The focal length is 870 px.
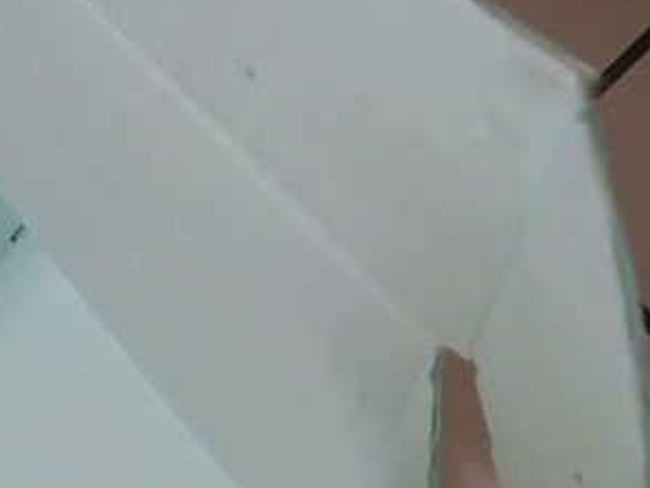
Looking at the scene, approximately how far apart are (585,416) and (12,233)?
223 mm

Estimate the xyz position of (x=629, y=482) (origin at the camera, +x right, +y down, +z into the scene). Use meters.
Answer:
(0.020, 0.016, 0.056)

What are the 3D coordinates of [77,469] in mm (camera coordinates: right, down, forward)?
(-67, 61, 234)

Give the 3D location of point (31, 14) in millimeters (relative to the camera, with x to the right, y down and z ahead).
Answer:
(-46, -36, 137)

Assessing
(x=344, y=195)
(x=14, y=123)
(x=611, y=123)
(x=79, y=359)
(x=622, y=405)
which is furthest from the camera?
(x=79, y=359)

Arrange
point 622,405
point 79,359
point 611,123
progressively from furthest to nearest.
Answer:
point 79,359 → point 611,123 → point 622,405

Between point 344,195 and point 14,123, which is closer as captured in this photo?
point 344,195

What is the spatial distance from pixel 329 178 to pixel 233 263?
3.2 centimetres

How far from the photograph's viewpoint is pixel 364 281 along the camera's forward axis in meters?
0.086

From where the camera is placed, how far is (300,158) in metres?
0.085

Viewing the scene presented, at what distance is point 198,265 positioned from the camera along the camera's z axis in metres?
0.121

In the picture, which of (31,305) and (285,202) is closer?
(285,202)

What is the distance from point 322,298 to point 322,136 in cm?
2.2

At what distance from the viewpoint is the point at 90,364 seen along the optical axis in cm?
24.0

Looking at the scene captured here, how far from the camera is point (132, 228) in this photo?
0.135m

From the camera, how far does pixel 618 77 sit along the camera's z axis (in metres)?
0.208

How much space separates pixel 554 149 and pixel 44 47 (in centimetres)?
10.3

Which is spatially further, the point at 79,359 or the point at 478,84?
the point at 79,359

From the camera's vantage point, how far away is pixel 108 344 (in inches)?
9.43

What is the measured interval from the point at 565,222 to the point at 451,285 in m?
0.018

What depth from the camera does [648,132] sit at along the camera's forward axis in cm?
20.3

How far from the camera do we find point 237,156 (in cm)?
9.6
